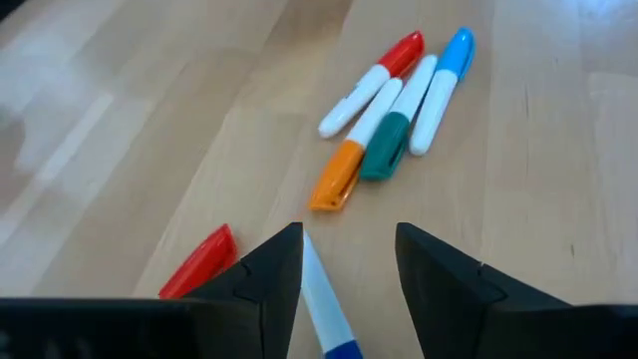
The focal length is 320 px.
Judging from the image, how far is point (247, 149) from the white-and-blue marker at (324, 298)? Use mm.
90 mm
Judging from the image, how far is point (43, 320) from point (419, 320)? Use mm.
80 mm
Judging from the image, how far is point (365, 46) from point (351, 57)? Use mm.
13 mm
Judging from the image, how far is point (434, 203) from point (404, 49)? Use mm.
94 mm
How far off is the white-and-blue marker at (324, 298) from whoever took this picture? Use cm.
12.2 cm
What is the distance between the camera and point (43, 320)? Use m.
0.035 m
